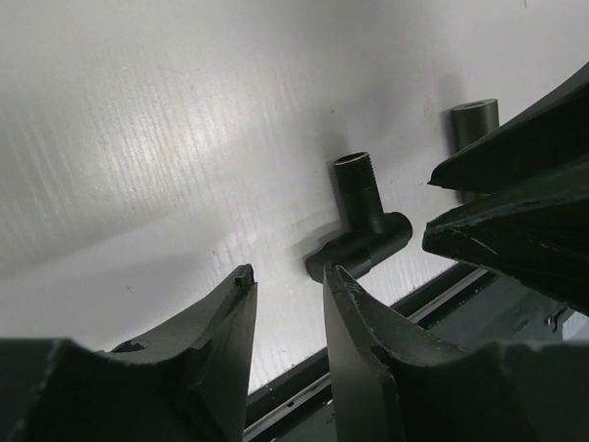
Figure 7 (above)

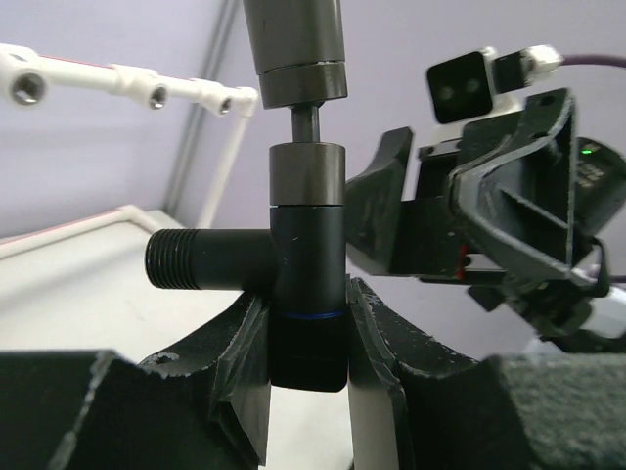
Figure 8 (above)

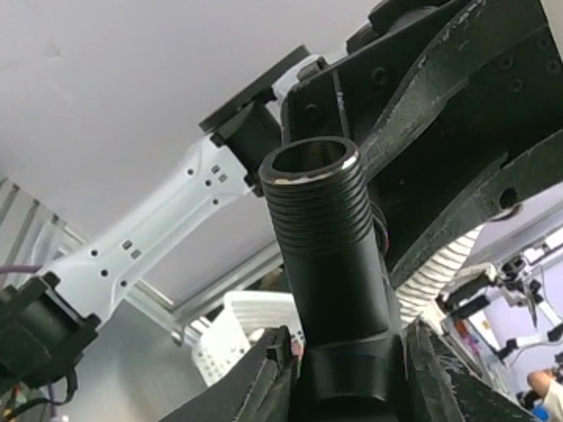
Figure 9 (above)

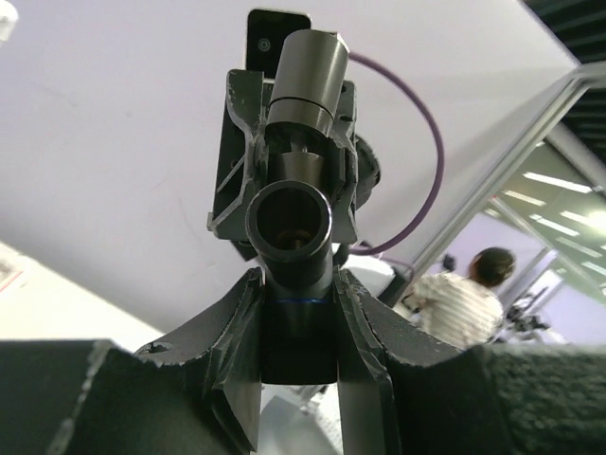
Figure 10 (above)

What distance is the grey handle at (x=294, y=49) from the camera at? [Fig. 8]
Approximately 0.103 metres.
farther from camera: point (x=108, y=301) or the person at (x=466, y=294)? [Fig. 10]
The person at (x=466, y=294).
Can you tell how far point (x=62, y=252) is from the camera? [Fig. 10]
Approximately 0.741 metres.
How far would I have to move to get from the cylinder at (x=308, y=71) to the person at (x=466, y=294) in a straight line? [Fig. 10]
Approximately 1.906 metres.
